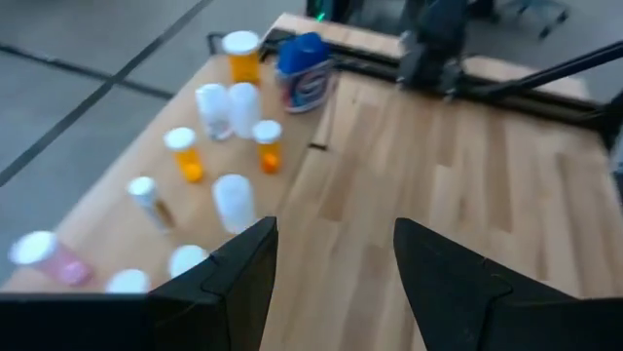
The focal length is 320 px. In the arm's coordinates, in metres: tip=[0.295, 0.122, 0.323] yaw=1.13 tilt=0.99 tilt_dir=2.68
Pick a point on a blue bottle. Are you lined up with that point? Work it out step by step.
Blue bottle: pixel (303, 68)
Where the gripper would land if it went straight down: below the image
Gap right in the image ~ -0.018 m
Gap up in the image ~ 0.267 m
Image right, in the arm's axes = (cos(yaw), sin(yaw)) = (cos(1.13), sin(1.13)) = (0.427, 0.904)
Image up, in the arm's axes = (-sin(yaw), cos(yaw)) = (-0.904, 0.427)
Move = gap right * image right + gap up * image up = -0.018 * (0.427, 0.904) + 0.267 * (-0.904, 0.427) = (-0.249, 0.098) m
Target = tip + move = (0.295, 0.122) + (-0.249, 0.098) = (0.046, 0.220) m
Length of the move = sqrt((-0.249)**2 + 0.098**2) = 0.268 m
Lined up (within 0.02 m)? 0.268 >= 0.02, so no
